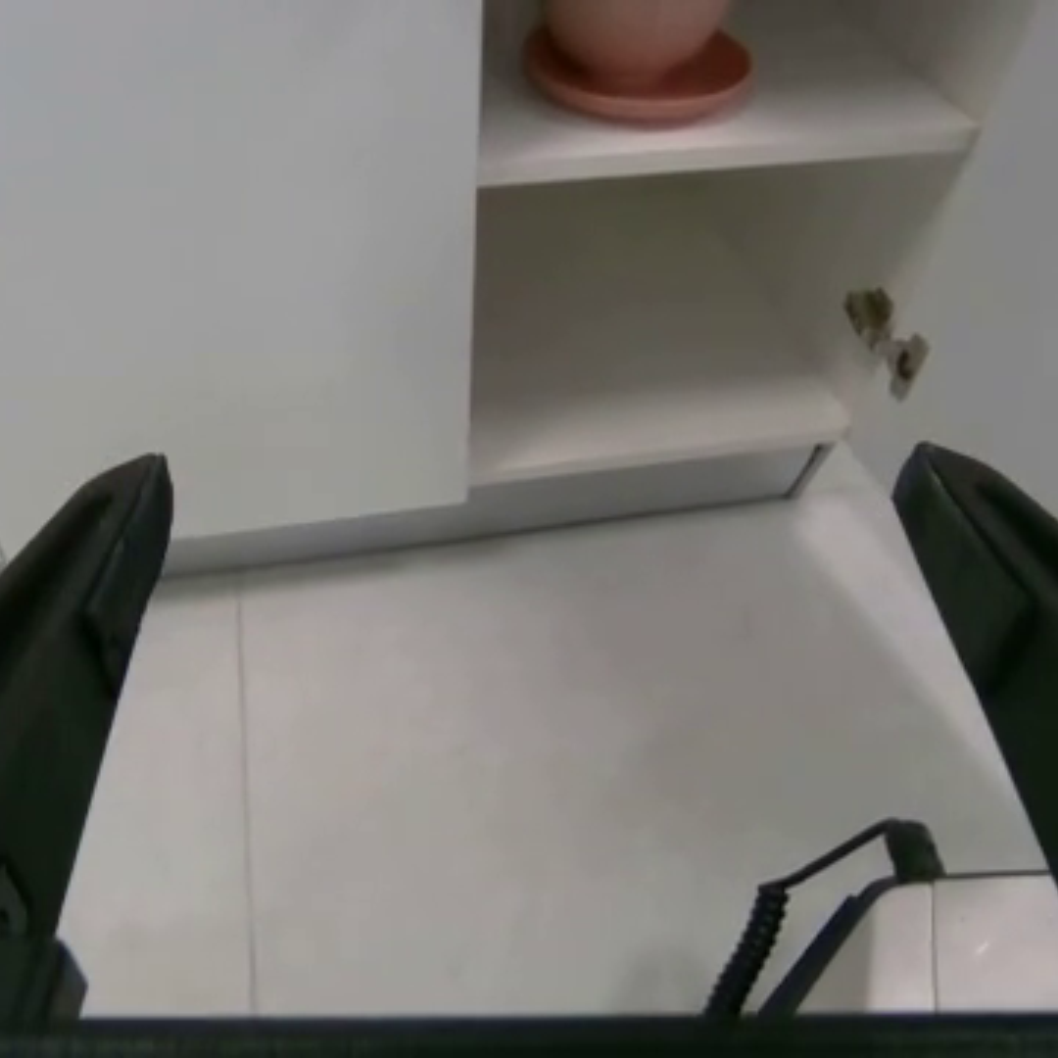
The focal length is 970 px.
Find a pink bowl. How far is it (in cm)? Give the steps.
Position in the image: (630, 45)
Edges: (556, 44), (706, 44)
Apparent size = 706 − 556 = 150 px
Actual size ≈ 10.7 cm
Distance from the camera = focal length × actual size ÷ apparent size = 970 × 10.7 ÷ 150 = 69.2 cm
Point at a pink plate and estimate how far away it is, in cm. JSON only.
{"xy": [706, 77], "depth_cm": 69.9}
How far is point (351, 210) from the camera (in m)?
0.632
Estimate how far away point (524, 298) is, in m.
1.001
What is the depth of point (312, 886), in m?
0.733
